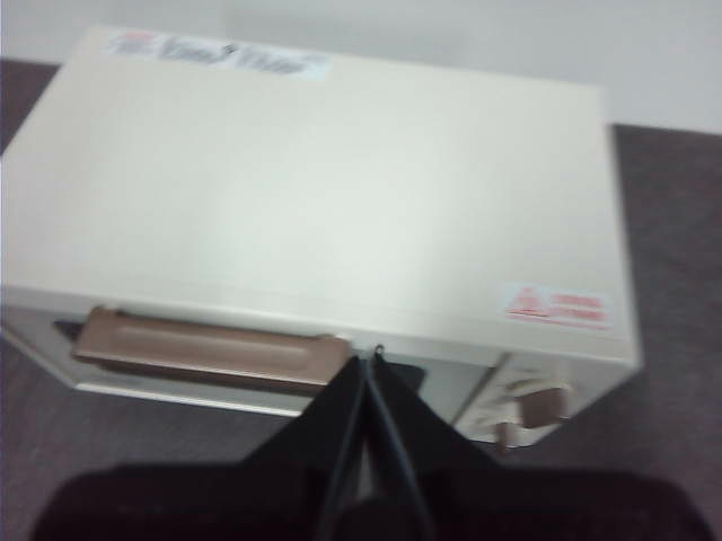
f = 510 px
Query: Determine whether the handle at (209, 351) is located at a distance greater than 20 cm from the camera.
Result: yes
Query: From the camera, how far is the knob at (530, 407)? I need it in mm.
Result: 296 mm
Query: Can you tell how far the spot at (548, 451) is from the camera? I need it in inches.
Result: 16.8 in
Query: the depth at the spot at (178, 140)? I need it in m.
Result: 0.303 m
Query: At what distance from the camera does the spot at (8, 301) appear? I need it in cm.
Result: 26.5 cm
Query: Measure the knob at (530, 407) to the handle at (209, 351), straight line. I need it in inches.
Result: 7.2 in
